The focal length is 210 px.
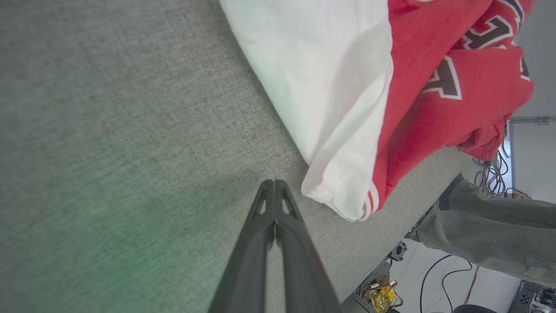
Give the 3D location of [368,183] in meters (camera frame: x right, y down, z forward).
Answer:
(0.051, 0.019, 0.118)

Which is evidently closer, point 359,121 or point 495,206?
point 359,121

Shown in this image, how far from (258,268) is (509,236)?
0.882m

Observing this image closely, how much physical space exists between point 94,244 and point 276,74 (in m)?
0.099

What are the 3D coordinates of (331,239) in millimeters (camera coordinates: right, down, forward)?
(37, 61, 144)

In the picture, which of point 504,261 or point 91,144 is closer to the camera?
point 91,144

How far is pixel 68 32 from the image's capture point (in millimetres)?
66

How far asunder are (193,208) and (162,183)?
0.017 metres

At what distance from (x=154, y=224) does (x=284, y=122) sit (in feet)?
0.240

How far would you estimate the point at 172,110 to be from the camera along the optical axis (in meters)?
0.084

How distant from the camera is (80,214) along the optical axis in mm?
74

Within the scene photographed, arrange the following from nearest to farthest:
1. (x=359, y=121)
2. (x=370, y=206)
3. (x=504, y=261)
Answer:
(x=359, y=121)
(x=370, y=206)
(x=504, y=261)

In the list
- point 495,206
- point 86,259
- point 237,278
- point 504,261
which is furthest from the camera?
point 495,206

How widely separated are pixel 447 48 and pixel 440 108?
36mm

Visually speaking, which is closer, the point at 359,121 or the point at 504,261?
the point at 359,121

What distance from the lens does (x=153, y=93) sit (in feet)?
0.263

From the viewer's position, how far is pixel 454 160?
23.6 centimetres

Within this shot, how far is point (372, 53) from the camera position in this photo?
10.4 centimetres

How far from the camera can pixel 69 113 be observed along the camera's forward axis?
0.069 meters

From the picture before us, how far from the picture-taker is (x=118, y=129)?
76 mm

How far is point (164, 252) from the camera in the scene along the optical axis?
0.090m

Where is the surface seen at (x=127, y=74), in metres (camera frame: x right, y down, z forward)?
(-0.054, -0.027, 0.076)

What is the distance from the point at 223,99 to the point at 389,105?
0.093 metres
